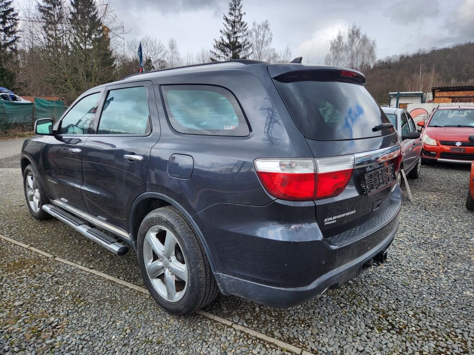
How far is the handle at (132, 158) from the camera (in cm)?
234.7
